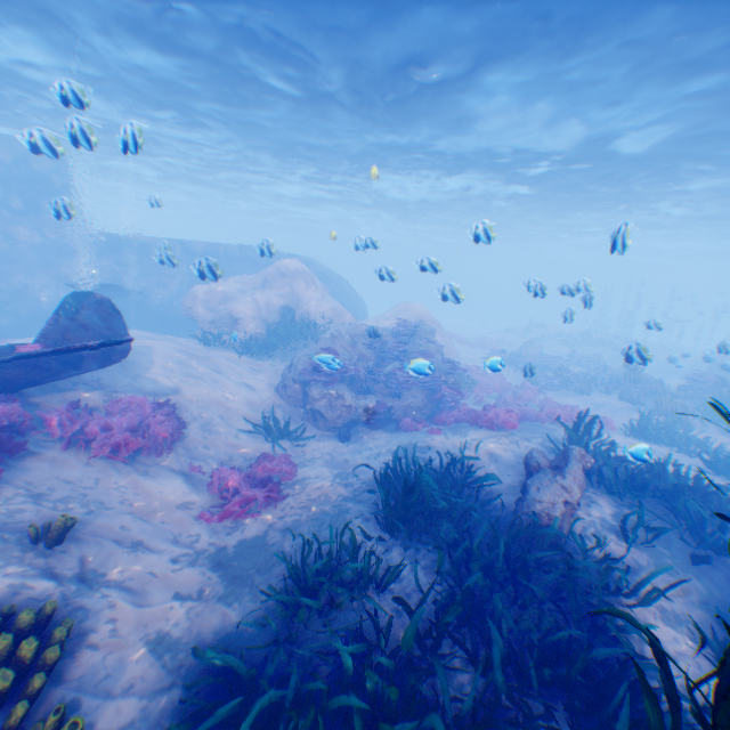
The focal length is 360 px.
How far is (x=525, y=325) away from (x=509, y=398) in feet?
80.5

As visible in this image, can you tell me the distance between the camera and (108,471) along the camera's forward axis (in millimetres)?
7516

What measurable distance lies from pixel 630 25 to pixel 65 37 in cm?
1860

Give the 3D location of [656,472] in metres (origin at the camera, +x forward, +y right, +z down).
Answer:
(8.93, 7.13, 2.64)

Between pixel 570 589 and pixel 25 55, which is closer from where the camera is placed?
pixel 570 589

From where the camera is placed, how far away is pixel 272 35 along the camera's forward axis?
12.0 m

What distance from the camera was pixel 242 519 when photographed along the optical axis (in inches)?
306

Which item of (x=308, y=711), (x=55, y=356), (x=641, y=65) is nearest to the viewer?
(x=308, y=711)

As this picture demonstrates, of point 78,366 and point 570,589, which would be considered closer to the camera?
point 570,589

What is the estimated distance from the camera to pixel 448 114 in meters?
16.4

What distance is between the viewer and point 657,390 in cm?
1927

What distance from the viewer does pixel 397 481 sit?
8961 millimetres

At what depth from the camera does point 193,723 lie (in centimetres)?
392

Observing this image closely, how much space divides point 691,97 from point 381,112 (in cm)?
1178

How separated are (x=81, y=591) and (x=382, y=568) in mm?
4408

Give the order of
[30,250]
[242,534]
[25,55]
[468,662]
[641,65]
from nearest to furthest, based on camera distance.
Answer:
[468,662]
[242,534]
[641,65]
[25,55]
[30,250]

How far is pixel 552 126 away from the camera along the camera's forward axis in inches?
649

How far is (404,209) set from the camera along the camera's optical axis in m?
38.9

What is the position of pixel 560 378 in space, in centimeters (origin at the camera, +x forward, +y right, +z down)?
(2189, 1173, 79)

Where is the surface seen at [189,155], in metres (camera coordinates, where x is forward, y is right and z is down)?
(26.70, -12.81, -15.31)

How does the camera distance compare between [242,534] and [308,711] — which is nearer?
[308,711]

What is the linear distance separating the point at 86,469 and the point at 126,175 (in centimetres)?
3897

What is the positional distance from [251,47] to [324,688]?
57.3ft
